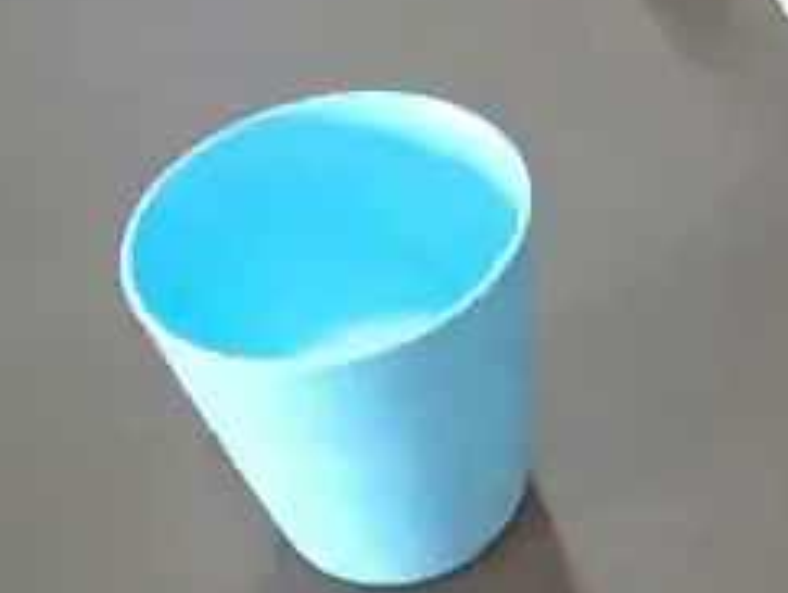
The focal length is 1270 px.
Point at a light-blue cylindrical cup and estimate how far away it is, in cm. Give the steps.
Location: (330, 259)
Endpoints: (325, 99), (325, 568)
Size in pixels = 568 - 99 = 469 px
True size ≈ 9.9 cm
Distance from the camera = focal length * true size / size in pixels = 1270 * 9.9 / 469 = 26.8 cm
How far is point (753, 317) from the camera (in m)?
0.319
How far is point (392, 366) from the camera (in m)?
0.219
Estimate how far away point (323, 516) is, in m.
0.252
